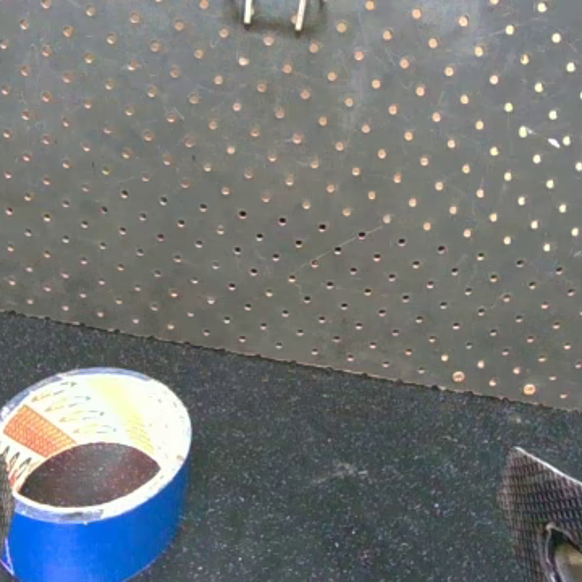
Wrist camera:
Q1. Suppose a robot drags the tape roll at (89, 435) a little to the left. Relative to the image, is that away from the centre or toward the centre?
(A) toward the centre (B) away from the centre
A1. (B) away from the centre

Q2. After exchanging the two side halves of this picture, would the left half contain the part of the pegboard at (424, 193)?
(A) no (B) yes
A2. (B) yes

